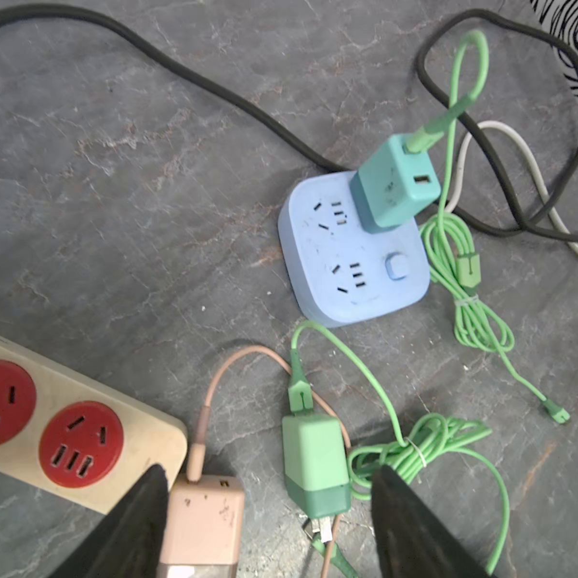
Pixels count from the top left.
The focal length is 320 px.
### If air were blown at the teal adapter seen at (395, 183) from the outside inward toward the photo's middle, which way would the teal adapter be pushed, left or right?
left

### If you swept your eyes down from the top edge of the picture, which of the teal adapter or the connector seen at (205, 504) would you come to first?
the teal adapter

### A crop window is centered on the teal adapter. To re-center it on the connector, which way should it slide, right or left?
left

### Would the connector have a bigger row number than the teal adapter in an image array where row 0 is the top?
yes

